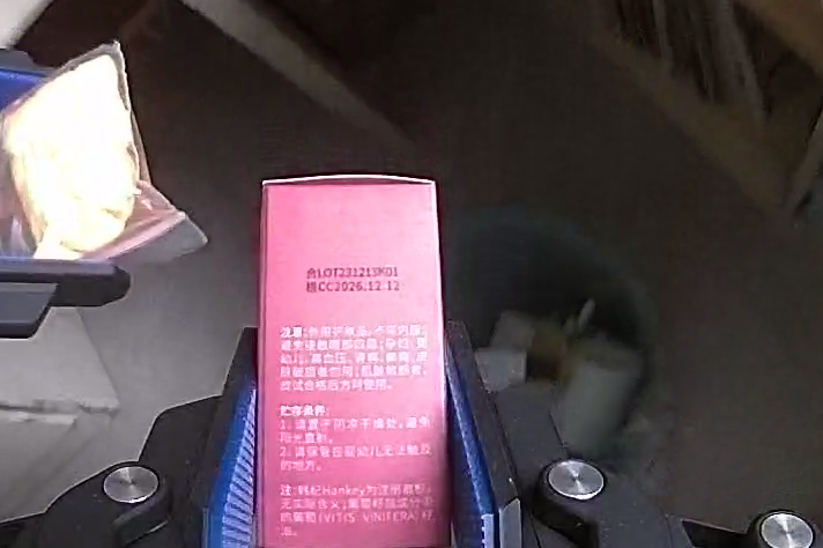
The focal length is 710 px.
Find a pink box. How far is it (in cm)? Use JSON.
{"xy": [351, 317], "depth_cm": 10.3}
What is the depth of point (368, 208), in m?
0.109
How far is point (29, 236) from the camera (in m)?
0.165
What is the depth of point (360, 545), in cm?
9.2
